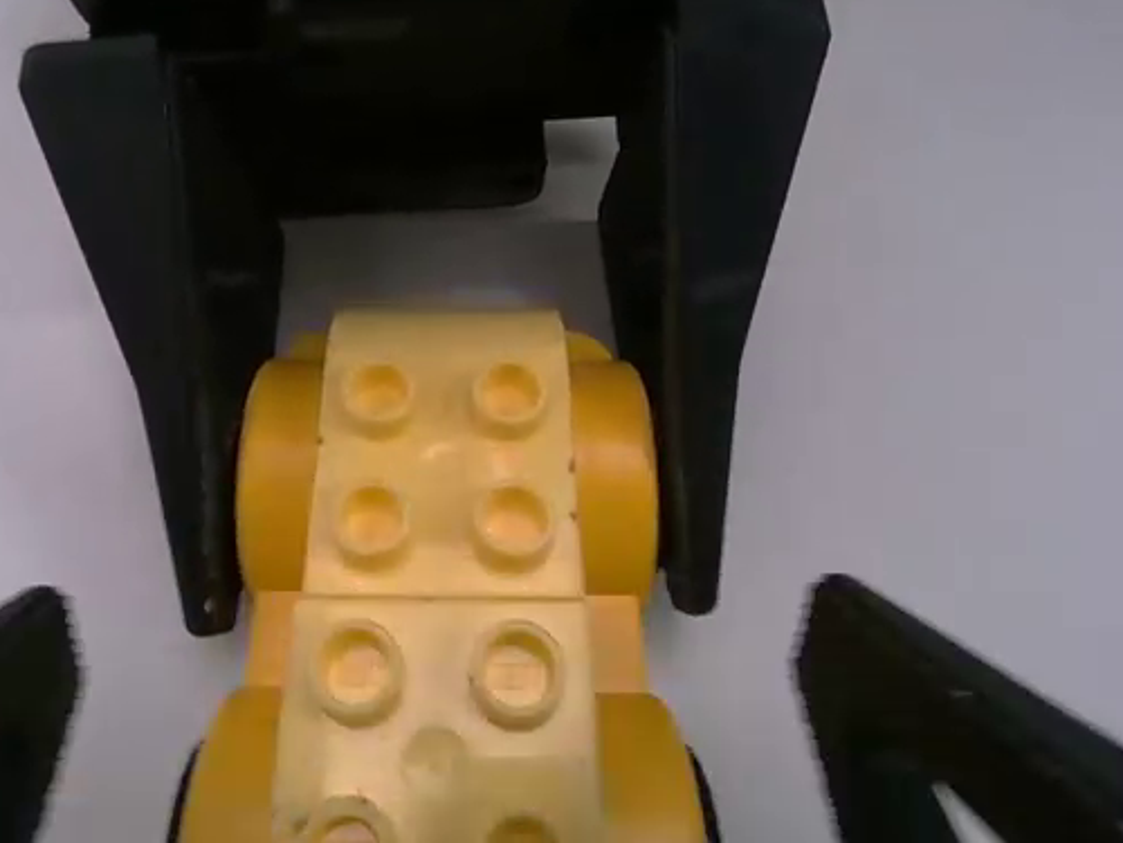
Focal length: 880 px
Width-wise, the pale yellow block @ (443,495) comes in at three centimetres.
The camera is separated from the pale yellow block @ (443,495) by ten centimetres.
